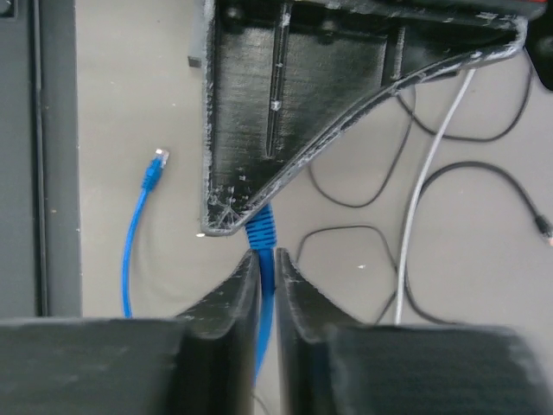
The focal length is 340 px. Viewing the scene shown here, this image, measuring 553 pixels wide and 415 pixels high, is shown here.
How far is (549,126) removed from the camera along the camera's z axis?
0.437 metres

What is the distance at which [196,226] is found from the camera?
35.6 centimetres

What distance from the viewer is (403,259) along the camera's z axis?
1.299 feet

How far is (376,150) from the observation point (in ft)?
1.285

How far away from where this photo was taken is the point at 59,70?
32.6 centimetres

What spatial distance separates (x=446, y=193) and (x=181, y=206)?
0.313 meters

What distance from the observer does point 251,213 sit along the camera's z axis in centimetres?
12.5

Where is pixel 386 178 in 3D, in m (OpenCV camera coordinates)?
(0.129, -0.037, 0.396)

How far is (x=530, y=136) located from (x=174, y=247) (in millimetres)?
461

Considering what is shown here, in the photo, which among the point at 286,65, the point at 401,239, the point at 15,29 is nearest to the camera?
the point at 286,65

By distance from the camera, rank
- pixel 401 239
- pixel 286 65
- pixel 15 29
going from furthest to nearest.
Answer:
1. pixel 401 239
2. pixel 15 29
3. pixel 286 65

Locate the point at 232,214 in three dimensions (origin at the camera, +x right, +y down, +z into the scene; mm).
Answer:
(-16, 2, 124)

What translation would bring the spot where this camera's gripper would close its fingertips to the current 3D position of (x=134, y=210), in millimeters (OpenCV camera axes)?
(-141, -20, 194)

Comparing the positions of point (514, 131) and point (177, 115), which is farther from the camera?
point (514, 131)

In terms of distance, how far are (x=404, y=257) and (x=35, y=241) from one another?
392 millimetres

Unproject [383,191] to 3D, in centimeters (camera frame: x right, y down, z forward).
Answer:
(12.5, -2.2, 39.6)

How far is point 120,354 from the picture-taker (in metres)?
0.031

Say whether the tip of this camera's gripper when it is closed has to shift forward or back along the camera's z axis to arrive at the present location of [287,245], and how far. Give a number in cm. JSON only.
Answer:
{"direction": "forward", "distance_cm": 22.7}

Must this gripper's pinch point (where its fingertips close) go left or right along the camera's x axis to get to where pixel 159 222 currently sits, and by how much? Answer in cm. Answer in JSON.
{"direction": "left", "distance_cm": 11.7}

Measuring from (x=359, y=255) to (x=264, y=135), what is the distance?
12.08 inches

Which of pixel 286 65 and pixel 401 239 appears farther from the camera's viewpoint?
pixel 401 239

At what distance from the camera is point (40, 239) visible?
13.04 inches

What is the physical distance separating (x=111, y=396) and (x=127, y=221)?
0.341 m

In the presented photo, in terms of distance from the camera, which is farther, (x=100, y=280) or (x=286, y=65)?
(x=100, y=280)

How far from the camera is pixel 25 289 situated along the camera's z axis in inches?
12.76

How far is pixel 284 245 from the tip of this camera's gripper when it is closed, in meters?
0.228

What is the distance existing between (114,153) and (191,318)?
1.015 ft
